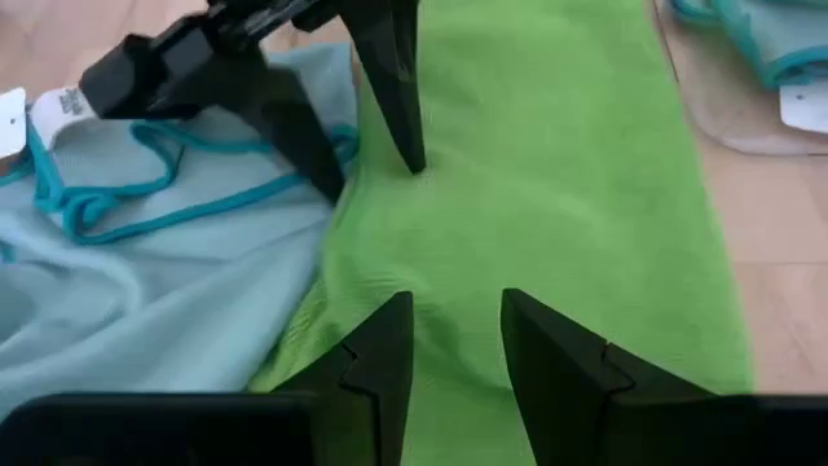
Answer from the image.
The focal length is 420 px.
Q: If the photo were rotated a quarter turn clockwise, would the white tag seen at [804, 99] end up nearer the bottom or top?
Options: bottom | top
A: bottom
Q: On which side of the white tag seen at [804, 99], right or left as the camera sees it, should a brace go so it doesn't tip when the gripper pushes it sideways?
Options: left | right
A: right
